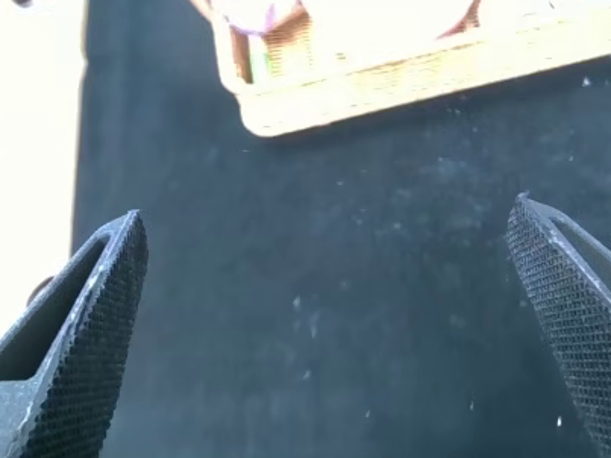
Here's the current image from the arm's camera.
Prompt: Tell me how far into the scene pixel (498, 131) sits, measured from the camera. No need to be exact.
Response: roughly 43 cm

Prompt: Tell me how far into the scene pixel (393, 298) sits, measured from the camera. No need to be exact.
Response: roughly 39 cm

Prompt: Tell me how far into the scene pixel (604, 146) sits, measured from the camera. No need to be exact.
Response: roughly 40 cm

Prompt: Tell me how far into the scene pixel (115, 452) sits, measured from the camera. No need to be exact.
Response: roughly 38 cm

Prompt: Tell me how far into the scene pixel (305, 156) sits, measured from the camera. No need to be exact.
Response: roughly 45 cm

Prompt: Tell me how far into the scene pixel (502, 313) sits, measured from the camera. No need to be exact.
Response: roughly 37 cm

